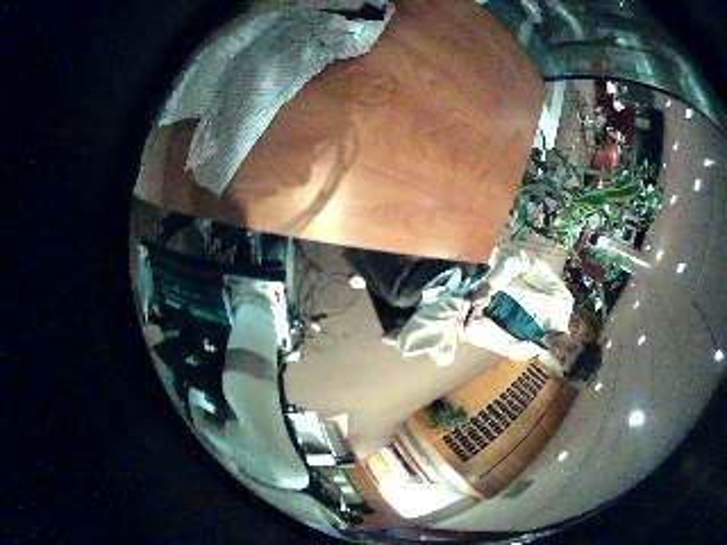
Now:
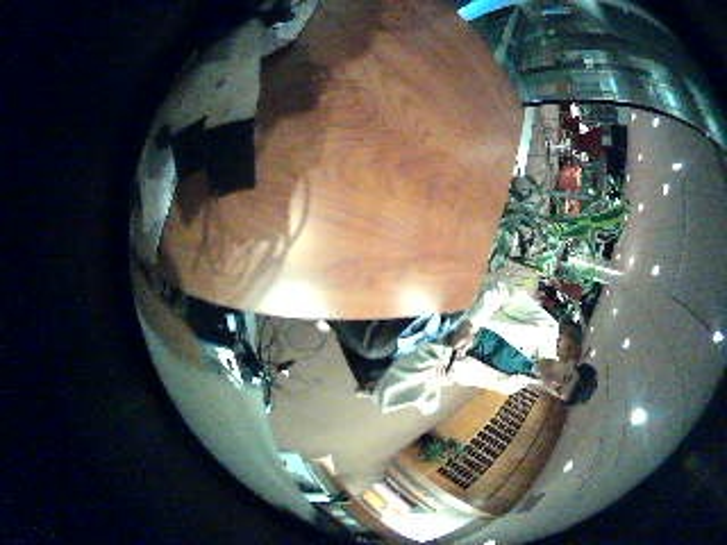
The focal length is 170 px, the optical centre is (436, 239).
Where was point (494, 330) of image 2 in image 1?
[511, 295]
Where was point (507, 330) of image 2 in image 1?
[524, 297]
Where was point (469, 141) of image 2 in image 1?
[488, 112]
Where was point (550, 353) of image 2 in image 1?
[562, 325]
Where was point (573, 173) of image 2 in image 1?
[609, 152]
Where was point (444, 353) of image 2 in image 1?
[462, 306]
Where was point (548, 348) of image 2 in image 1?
[560, 320]
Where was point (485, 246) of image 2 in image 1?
[503, 206]
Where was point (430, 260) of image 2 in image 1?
[452, 210]
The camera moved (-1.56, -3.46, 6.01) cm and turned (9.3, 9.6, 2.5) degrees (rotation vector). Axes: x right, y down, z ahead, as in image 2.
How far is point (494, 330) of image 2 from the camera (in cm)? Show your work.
Same point in image 1: (511, 295)
Lens distortion: too large to triangulate
Depth by eye ~ 67.1 cm
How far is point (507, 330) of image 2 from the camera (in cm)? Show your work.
Same point in image 1: (524, 297)
Lens distortion: too large to triangulate
Depth by eye ~ 64.7 cm
